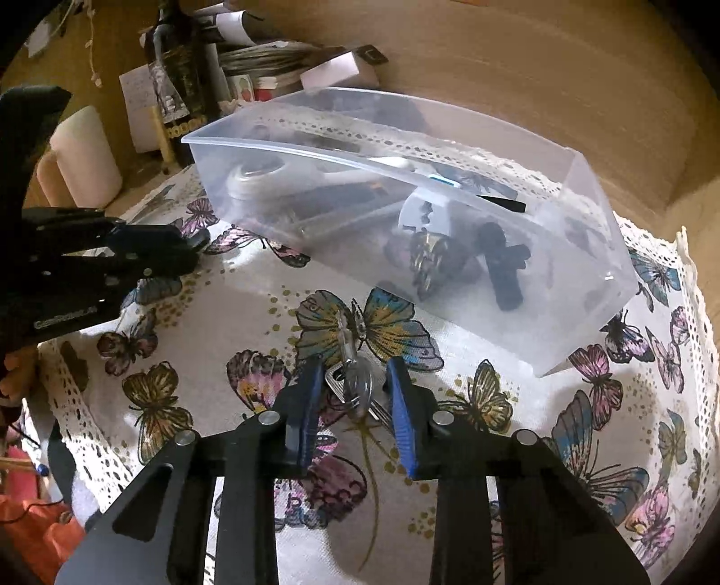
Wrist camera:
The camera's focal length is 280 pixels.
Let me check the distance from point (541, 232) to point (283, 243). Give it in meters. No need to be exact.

Approx. 0.15 m

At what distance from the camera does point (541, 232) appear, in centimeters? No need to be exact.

Approx. 8 cm

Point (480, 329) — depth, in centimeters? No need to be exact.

Approx. 13 cm

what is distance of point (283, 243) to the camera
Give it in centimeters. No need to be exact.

Approx. 17 cm

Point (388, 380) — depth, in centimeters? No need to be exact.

Approx. 12 cm

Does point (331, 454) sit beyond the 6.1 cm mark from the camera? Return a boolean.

True

